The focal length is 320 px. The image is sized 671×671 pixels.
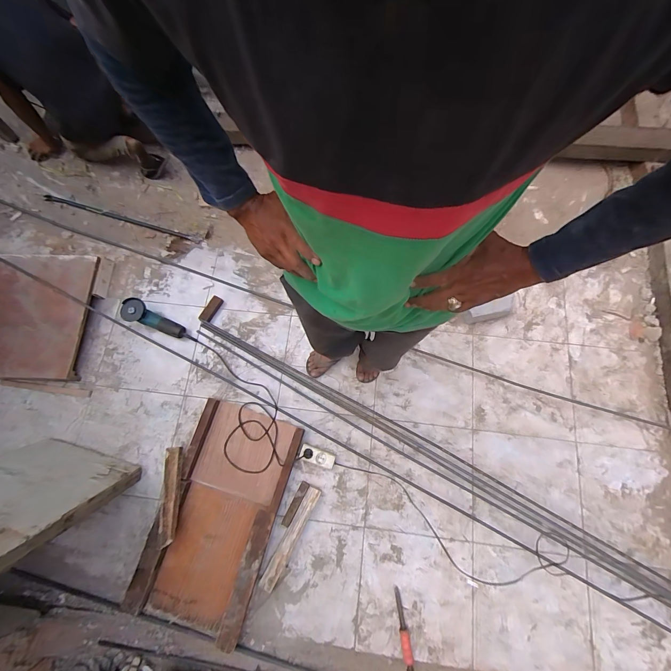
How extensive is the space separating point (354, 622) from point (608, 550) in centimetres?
96.5

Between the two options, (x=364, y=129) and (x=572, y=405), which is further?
(x=572, y=405)

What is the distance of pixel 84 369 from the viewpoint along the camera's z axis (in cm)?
138.8

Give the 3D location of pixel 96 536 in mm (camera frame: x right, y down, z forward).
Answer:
(-922, 776, 1219)

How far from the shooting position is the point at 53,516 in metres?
0.930

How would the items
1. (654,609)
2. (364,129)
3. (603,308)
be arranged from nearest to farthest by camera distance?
(364,129) < (654,609) < (603,308)

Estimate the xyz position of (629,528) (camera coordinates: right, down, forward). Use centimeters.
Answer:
(110.8, 72.7, 119.1)

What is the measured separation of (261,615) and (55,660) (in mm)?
764

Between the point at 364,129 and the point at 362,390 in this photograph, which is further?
the point at 362,390

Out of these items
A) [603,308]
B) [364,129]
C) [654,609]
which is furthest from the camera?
[603,308]

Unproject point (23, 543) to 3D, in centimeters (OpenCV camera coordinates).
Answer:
(-82.5, 54.9, 83.5)

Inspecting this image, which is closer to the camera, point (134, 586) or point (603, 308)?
point (134, 586)

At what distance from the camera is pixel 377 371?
1334 millimetres

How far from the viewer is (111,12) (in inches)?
9.77

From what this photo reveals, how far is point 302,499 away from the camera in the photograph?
1208mm

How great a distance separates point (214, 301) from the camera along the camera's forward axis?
4.796 feet

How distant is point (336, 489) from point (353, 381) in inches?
16.78

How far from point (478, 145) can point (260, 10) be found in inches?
5.48

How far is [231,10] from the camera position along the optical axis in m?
0.171

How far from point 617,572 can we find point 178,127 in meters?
1.812

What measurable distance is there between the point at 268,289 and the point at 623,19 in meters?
1.388

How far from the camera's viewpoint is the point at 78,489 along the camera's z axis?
105.2 centimetres

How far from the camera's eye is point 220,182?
0.447 meters
